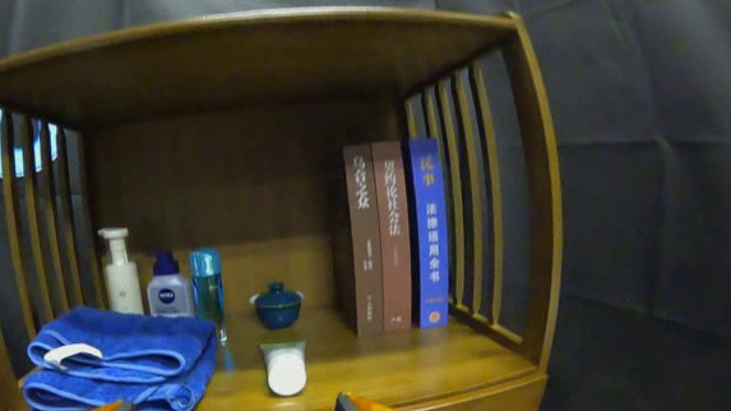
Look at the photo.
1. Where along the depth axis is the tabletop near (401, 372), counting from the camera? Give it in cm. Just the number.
40.2
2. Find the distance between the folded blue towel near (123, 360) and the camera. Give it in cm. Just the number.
31.6
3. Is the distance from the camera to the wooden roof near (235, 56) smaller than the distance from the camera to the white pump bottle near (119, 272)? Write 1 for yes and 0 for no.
1
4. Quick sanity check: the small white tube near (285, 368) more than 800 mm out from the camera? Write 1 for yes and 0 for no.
0
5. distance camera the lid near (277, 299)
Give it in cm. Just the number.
54.6
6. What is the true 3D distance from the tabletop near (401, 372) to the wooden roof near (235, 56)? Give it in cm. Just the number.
39.9
